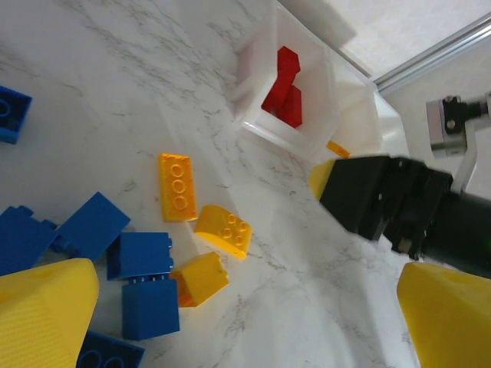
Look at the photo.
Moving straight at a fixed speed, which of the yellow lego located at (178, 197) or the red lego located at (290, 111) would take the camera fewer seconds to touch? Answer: the yellow lego
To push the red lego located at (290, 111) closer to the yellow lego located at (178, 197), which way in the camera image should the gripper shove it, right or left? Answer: left
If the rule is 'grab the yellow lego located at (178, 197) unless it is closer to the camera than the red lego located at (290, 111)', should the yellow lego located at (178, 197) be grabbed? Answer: no
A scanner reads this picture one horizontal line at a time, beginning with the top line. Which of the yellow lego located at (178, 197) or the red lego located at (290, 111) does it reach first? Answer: the red lego
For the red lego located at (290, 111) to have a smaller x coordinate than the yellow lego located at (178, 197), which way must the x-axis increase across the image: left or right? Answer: left
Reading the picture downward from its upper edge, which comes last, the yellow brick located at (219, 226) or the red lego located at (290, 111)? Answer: the yellow brick
